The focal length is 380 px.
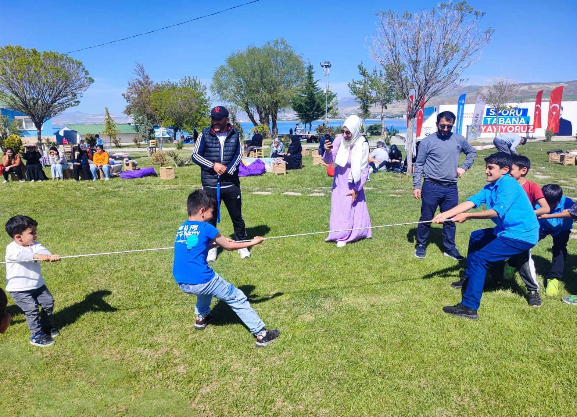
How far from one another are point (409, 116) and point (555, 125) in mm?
28849

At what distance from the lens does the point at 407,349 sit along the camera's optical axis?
12.0 feet

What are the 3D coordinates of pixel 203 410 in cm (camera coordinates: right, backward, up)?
(-68, -299, -161)

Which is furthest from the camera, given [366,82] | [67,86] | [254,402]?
[366,82]

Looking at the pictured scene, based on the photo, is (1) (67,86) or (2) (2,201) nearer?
(2) (2,201)

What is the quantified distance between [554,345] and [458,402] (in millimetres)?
1412

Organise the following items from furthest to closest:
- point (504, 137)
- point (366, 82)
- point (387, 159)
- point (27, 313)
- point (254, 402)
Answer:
1. point (366, 82)
2. point (387, 159)
3. point (504, 137)
4. point (27, 313)
5. point (254, 402)

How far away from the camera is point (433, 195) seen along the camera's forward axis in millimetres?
5953

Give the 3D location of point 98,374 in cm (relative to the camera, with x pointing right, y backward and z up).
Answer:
(-173, -342, -151)

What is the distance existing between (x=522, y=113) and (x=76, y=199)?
137 ft

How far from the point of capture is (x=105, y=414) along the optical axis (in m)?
2.96

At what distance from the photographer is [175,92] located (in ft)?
120

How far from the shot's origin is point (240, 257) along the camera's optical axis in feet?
20.0

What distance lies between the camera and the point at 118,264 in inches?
234

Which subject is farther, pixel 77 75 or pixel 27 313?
pixel 77 75

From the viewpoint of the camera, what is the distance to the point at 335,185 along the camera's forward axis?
674cm

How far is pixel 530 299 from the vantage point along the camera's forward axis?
4.47 m

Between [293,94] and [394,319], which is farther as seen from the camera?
[293,94]

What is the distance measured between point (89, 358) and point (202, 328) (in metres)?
1.11

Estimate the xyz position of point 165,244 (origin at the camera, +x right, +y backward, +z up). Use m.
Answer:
(-2.27, -6.95, -0.66)

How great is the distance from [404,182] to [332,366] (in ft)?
34.8

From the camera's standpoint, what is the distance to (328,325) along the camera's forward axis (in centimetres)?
411

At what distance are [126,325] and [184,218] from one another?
471 centimetres
